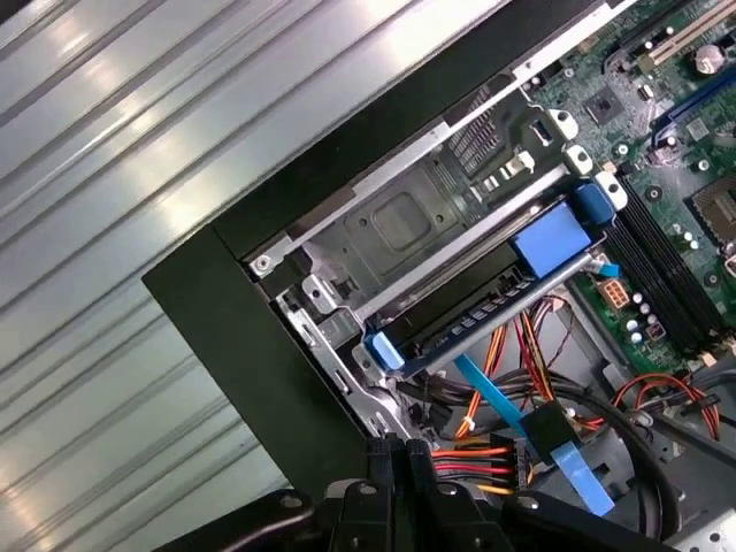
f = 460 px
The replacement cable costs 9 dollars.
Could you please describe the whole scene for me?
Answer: An open desktop computer lies on a ridged, silvery metal surface, with its drive bay, cables and green circuit board exposed. Blue plastic parts stand out among the grey metal and the bundles of coloured wires. Black gripper parts reach in from the bottom edge of the photo.
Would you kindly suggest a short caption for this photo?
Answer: Inside an opened desktop computer
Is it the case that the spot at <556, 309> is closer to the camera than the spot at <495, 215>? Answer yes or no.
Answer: no
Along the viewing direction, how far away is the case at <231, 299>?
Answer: about 17.6 cm
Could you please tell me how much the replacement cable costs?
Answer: The replacement cable costs 9 dollars.
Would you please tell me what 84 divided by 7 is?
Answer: 84 divided by 7 is 12.
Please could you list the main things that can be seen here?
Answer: In view are a black computer case, a metal drive bay, blue plastic parts, coloured cables, a green circuit board, a ridged metal surface and a black gripper.
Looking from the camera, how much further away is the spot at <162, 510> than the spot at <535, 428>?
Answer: about 21.1 cm
